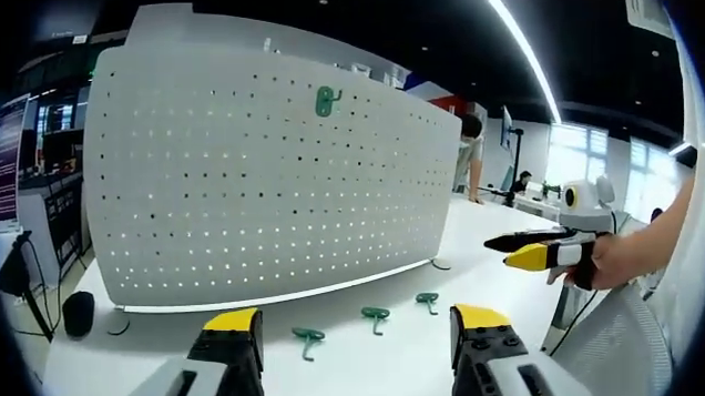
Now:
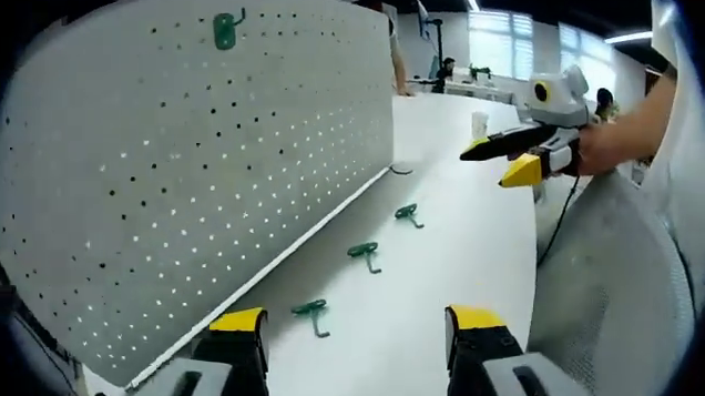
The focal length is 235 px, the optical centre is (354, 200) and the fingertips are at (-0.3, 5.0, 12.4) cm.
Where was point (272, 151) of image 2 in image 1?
[332, 207]
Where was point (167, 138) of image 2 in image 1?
[246, 160]
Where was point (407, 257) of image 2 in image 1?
[412, 332]
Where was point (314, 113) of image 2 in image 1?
[376, 190]
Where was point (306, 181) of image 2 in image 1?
[352, 242]
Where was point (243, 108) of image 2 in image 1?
[321, 165]
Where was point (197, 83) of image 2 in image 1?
[291, 133]
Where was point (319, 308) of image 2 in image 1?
[316, 339]
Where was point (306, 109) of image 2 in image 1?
[371, 184]
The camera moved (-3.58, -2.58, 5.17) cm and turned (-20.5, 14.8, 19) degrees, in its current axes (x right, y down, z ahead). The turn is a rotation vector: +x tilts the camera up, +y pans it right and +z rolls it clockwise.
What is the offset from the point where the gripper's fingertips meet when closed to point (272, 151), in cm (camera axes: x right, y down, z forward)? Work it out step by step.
Same point in image 1: (332, 207)
Lens distortion: too large to triangulate
Depth ≈ 27.6 cm
Right of the camera ≈ -10.3 cm
Down from the camera ≈ -6.2 cm
From the fingertips = (right, down, depth) - fingertips = (-10.3, -6.2, 27.6) - (-0.3, 5.0, 12.4) = (-10.0, -11.2, 15.2) cm
Is that point where the fingertips would close? no
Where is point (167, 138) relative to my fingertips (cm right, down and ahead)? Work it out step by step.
Same point in image 1: (246, 160)
Lens distortion: too large to triangulate
Depth ≈ 16.2 cm
Right of the camera ≈ -17.5 cm
Down from the camera ≈ -5.9 cm
From the fingertips = (right, down, depth) - fingertips = (-17.5, -5.9, 16.2) - (-0.3, 5.0, 12.4) = (-17.2, -10.9, 3.8) cm
Is that point where the fingertips would close? no
